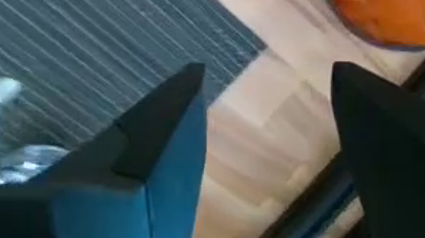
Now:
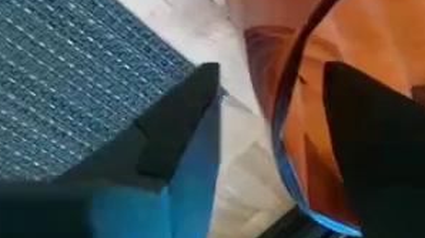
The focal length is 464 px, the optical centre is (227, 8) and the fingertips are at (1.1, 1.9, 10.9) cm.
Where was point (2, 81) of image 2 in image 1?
[98, 34]
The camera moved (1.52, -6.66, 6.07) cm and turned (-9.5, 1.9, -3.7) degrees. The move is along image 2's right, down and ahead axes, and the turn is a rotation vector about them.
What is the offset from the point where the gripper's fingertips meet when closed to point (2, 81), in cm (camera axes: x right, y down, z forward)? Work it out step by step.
Same point in image 1: (98, 34)
Lens distortion: small
Without the rotation = (98, 34) rotated by (9.5, -1.9, 3.7) degrees = (81, -52)
Disparity in y = -52 - 81 = -133 px
Pixels from centre = -52 - 8 = -60 px
Depth = (focal length * move down - pixels from centre * move ahead) / disparity = (464 * (-6.66) - (-60) * 6.07) / (-133) = (-3090.24 - (-364.2)) / (-133) = -2726.04 / (-133) = 20.5 cm
Right of the camera = (x - centre x) * depth / focal length = (2 - 227) * 20.5 / 464 = -9.9 cm
Down from the camera = (y - centre y) * depth / focal length = (81 - 8) * 20.5 / 464 = 3.2 cm
From the fingertips = (right, down, depth) - fingertips = (-9.9, 3.2, 20.5) - (1.1, 1.9, 10.9) = (-11.0, 1.3, 9.6) cm
If I closed now, would that point be between the fingertips? no
